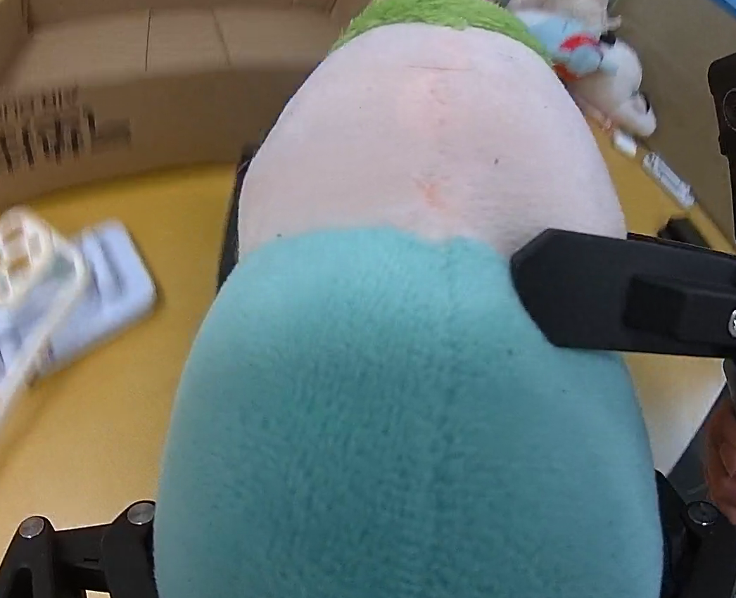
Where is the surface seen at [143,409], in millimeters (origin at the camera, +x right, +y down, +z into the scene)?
(-112, 53, 188)

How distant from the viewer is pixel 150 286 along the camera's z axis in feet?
0.686

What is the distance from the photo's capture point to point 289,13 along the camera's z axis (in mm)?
477

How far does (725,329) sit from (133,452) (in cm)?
22.1

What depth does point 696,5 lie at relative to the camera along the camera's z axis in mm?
430

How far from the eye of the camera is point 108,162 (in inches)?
8.62

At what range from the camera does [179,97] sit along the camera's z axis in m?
0.207

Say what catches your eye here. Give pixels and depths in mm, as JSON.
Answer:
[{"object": "cardboard box", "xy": [87, 96], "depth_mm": 175}]

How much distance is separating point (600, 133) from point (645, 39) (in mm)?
230

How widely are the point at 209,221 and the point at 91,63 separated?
0.852ft

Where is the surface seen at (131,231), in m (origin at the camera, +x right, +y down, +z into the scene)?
(-0.150, -0.042, 0.241)

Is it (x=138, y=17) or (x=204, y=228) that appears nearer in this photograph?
(x=204, y=228)

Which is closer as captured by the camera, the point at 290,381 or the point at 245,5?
the point at 290,381

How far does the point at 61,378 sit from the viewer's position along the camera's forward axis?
180 millimetres

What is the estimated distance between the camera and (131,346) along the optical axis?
203 mm

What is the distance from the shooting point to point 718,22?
0.409 metres

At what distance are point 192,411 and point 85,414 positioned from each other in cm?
16.2

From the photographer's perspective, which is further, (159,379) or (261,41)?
(261,41)
